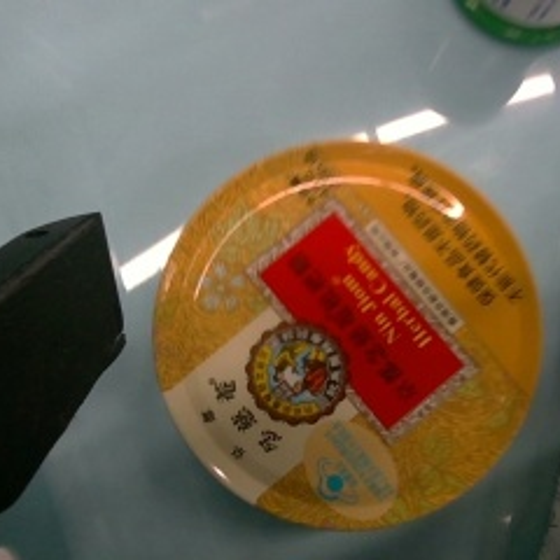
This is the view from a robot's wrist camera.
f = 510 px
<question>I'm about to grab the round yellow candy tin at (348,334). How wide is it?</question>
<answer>roughly 2.7 inches</answer>
